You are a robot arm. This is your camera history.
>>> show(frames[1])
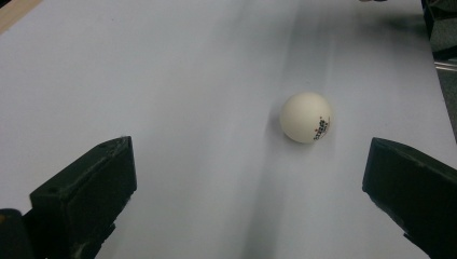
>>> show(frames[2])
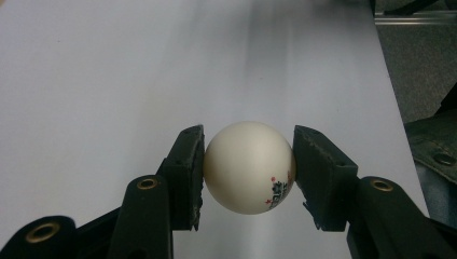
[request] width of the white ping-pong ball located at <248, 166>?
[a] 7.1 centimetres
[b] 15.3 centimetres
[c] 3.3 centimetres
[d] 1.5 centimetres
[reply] [c]
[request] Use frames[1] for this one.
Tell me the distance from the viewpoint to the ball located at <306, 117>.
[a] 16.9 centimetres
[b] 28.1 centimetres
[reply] [a]
